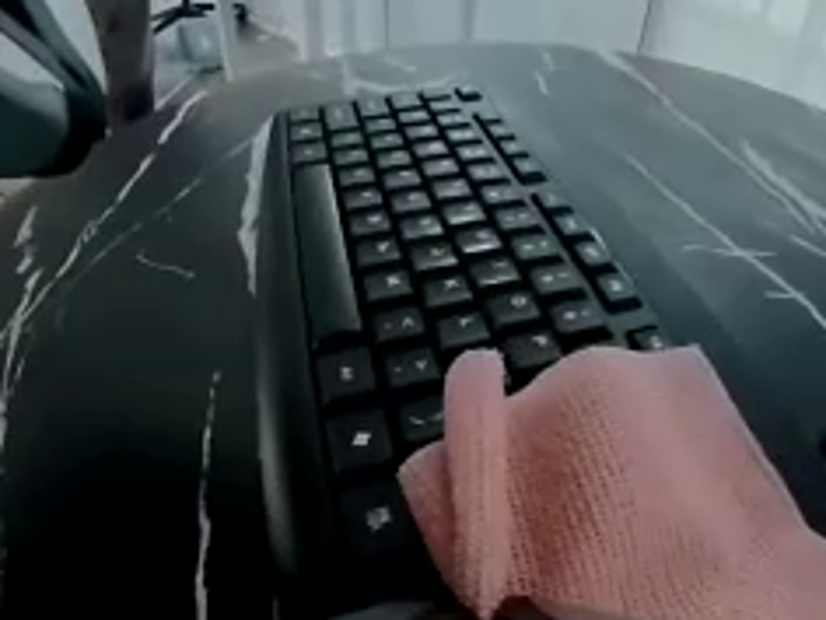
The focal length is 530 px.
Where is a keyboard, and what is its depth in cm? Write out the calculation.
Position in the image: (421, 236)
Edge pixels: (261, 372), (642, 296)
Size in the image = sqrt((642 - 261)^2 + (372 - 296)^2) = 389 px
True size: about 13.3 cm
Distance = focal length * true size / size in the image = 530 * 13.3 / 389 = 18.1 cm
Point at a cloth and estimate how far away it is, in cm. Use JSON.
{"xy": [617, 488], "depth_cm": 12.8}
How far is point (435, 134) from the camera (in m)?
0.256
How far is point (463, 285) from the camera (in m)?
0.182
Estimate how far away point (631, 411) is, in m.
0.138
